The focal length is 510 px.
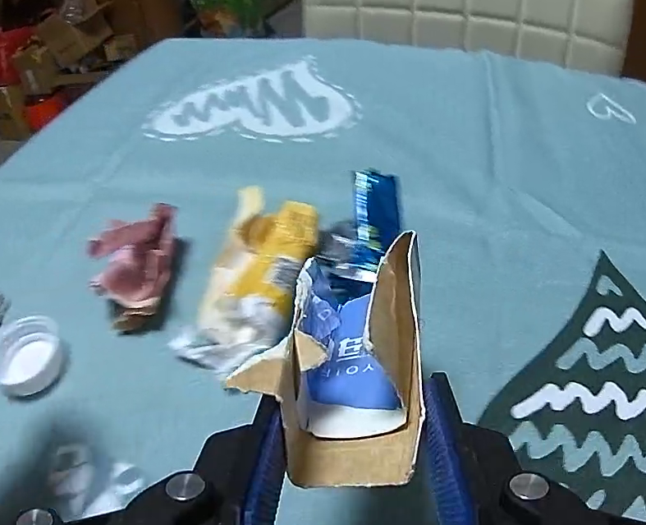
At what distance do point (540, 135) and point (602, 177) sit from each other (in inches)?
2.25

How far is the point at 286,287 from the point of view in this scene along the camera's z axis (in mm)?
208

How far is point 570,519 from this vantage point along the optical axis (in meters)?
0.07

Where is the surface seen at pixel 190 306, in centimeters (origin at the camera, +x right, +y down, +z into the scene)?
(-6.2, 2.0, 23.1)

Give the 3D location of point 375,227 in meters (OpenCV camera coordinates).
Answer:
(0.022, -0.015, 0.214)

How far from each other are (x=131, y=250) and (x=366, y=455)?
163 mm

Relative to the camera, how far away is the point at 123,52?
6.503 ft

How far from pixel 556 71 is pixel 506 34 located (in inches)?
5.29

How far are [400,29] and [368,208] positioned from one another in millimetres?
425

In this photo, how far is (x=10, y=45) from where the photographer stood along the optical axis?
183.9 centimetres

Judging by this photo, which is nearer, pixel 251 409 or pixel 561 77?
pixel 251 409

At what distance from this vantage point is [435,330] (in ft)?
0.69

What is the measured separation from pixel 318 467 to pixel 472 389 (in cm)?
9.7

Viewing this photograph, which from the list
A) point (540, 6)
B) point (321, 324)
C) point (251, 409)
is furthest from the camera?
point (540, 6)

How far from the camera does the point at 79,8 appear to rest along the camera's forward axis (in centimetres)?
180.7

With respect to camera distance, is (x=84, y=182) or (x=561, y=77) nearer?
(x=84, y=182)

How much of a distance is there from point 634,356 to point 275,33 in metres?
2.91

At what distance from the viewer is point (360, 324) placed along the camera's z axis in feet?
0.45

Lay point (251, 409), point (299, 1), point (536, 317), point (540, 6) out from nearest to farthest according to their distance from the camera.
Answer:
point (251, 409) < point (536, 317) < point (540, 6) < point (299, 1)

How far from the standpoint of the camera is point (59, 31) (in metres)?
1.81

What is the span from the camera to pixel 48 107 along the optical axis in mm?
2017

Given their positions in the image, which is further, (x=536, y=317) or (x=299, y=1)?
(x=299, y=1)

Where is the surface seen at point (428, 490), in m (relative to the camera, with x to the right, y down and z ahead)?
(0.036, 0.079, 0.160)
